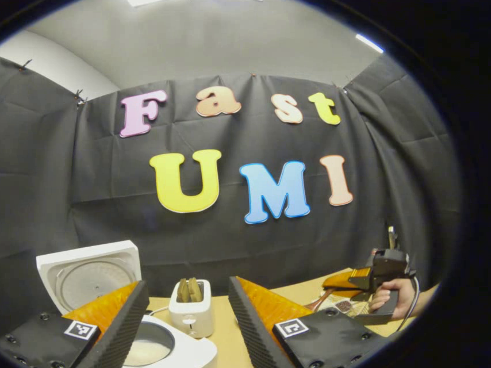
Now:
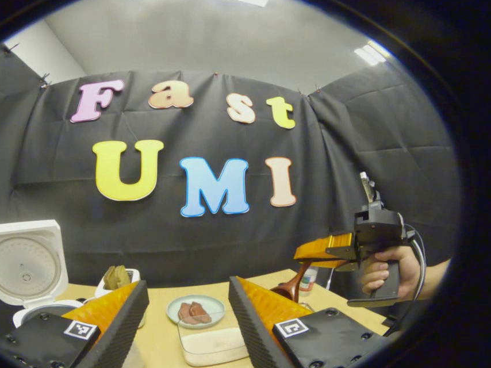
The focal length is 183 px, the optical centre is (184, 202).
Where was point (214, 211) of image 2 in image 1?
[277, 215]
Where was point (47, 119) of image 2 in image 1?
[94, 135]
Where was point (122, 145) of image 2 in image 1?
[180, 157]
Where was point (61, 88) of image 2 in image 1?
[101, 103]
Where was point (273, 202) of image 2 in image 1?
[331, 201]
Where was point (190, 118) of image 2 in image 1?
[241, 123]
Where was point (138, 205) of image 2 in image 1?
[202, 216]
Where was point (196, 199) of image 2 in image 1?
[259, 205]
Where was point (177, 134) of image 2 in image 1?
[232, 141]
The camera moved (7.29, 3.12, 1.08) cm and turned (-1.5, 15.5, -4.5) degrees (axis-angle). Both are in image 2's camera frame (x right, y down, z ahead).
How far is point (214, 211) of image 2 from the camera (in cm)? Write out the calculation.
Same point in image 1: (277, 215)
Lens distortion: too large to triangulate
Estimated depth ≈ 90.4 cm
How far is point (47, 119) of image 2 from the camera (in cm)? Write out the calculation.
Same point in image 1: (94, 135)
Lens distortion: too large to triangulate
Estimated depth ≈ 77.5 cm
